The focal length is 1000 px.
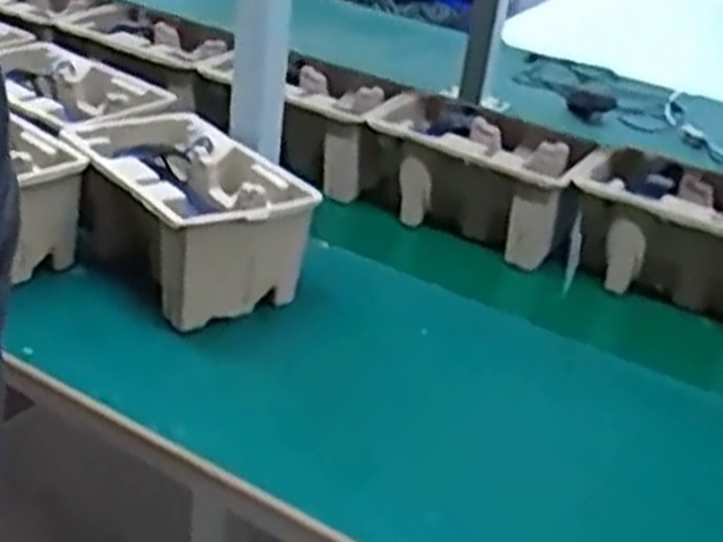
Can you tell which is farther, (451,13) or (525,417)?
(451,13)

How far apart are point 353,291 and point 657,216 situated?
299 millimetres

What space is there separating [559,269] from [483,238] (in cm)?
10.6

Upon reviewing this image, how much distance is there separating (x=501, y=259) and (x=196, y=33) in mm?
540

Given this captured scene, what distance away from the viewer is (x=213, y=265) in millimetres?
813

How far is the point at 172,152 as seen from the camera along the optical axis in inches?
36.94

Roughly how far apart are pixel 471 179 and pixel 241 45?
30.3cm

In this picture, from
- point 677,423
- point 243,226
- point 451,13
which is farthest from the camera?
point 451,13

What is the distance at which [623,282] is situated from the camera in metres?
1.03

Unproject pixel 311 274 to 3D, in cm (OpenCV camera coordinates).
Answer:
(-4.9, 0.3, 98.5)

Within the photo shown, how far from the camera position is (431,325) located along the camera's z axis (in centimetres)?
95.6

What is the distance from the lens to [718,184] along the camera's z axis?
104.9cm

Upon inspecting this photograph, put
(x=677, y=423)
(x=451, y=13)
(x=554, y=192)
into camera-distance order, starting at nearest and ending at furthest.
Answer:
(x=677, y=423)
(x=554, y=192)
(x=451, y=13)

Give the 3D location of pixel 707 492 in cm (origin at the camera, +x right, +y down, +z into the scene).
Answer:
(30.7, 19.6, 90.3)

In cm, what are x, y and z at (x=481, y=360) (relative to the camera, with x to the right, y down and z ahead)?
(11.2, 8.3, 94.3)

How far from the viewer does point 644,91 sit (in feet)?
5.31

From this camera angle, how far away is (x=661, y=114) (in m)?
1.52

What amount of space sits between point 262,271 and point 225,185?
4.08 inches

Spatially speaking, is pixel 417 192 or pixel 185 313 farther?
pixel 417 192

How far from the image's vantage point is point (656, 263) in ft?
3.33

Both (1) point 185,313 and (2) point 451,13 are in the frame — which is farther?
(2) point 451,13

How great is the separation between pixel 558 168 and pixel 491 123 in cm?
8.8

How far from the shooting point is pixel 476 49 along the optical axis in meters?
1.46
